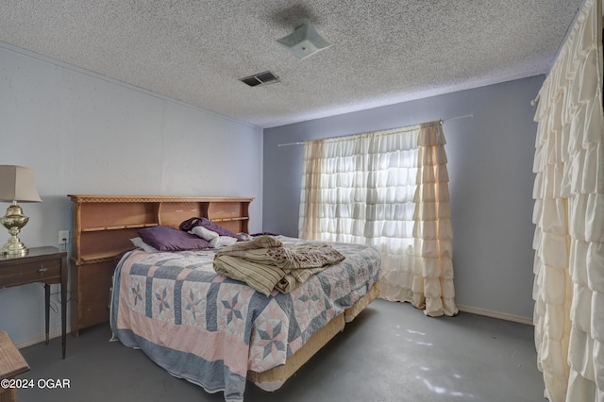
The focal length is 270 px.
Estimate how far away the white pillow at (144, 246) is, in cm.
268.6
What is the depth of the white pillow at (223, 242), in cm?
308.0
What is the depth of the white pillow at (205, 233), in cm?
304.7
